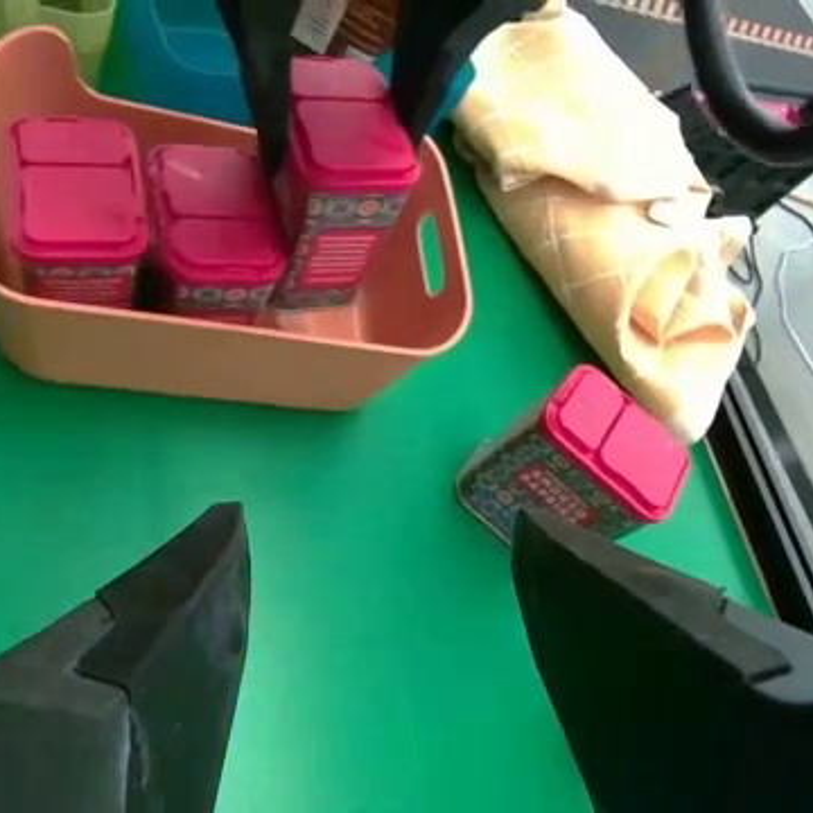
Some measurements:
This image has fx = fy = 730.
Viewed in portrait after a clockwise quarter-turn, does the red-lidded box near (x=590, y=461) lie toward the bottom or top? bottom
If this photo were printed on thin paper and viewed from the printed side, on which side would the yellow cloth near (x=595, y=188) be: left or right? right
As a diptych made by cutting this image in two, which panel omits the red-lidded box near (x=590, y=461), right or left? left
